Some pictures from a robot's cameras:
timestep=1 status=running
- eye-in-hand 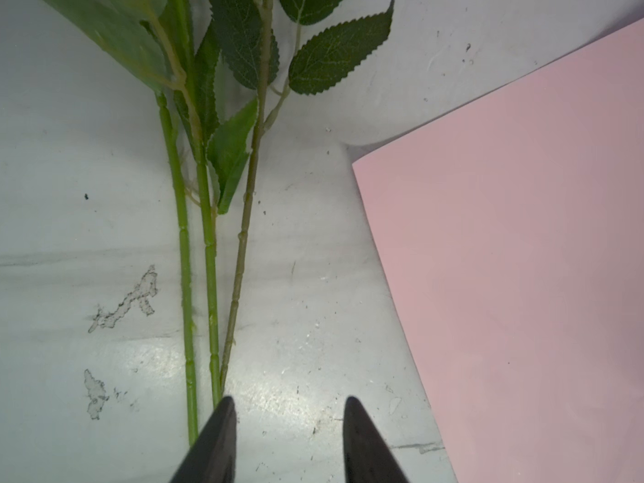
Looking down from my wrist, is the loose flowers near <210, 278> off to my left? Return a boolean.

true

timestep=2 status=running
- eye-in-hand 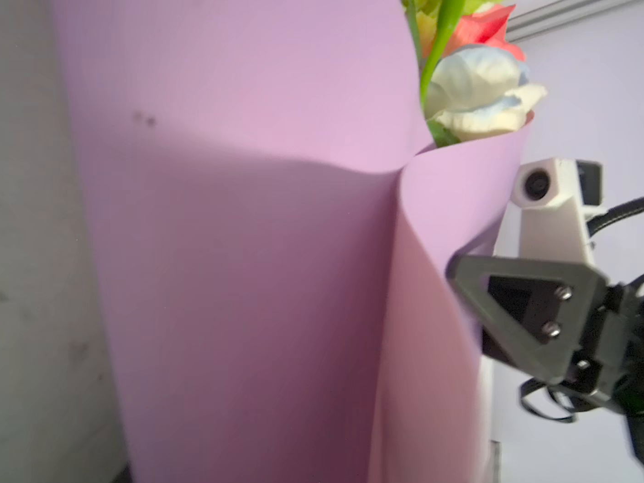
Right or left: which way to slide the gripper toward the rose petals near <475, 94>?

right

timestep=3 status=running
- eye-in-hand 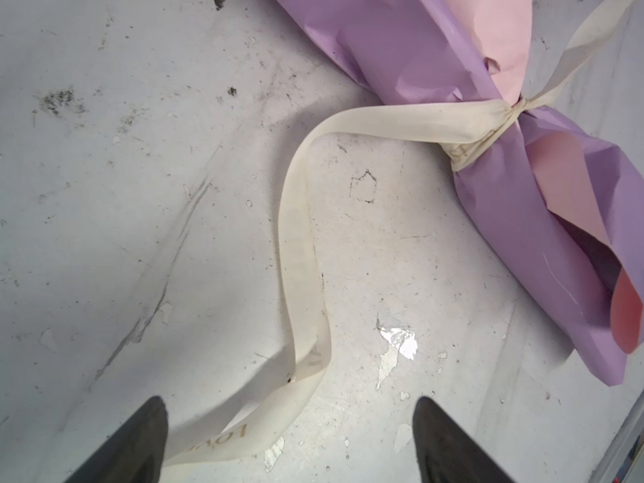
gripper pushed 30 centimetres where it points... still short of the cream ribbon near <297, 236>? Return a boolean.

false

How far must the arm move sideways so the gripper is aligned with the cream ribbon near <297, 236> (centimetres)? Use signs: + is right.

0.5

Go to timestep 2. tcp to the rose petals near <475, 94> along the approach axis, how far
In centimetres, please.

8.4

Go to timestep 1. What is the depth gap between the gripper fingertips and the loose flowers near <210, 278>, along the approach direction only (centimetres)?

7.8

